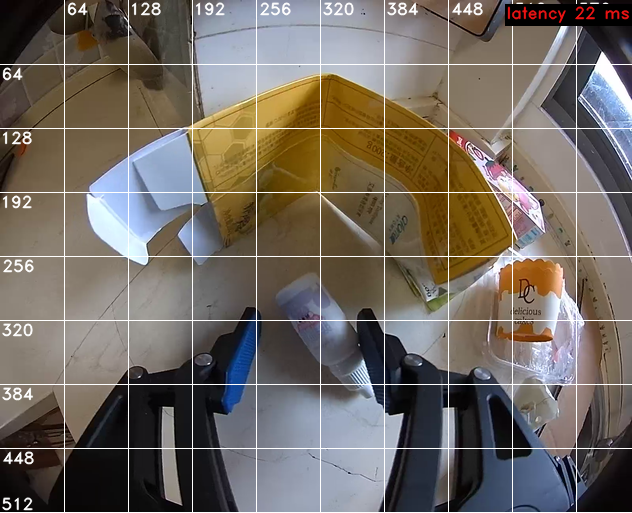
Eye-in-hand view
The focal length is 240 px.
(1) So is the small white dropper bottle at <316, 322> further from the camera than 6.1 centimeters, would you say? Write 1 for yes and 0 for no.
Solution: 1
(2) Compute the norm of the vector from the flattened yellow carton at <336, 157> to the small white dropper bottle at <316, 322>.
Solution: 8.5 centimeters
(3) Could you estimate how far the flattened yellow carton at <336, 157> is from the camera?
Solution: 12.4 centimeters
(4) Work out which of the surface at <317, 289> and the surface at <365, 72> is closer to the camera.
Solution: the surface at <317, 289>
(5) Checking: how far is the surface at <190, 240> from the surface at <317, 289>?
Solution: 6.9 centimeters
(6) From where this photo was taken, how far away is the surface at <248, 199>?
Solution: 12.0 centimeters
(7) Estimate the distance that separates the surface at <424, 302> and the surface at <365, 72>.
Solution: 17.7 centimeters
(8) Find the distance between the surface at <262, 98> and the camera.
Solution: 8.2 centimeters
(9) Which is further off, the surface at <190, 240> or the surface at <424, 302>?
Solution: the surface at <424, 302>
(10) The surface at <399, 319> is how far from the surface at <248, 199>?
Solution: 10.8 centimeters
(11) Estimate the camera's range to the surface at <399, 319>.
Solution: 13.2 centimeters
